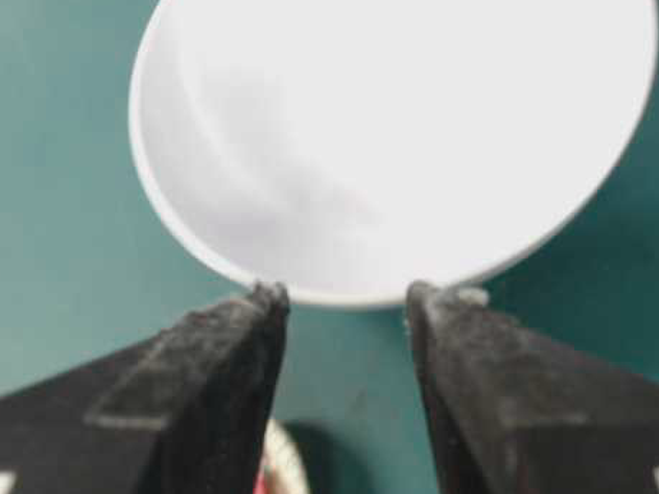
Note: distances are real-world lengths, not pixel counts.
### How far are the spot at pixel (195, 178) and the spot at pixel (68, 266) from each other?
About 9.1cm

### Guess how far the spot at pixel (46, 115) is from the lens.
About 38.7cm

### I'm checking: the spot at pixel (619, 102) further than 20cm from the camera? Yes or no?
Yes

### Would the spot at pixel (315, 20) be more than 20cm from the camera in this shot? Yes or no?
Yes

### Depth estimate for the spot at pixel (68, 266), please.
About 35.5cm

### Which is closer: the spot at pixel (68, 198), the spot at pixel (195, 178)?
The spot at pixel (195, 178)

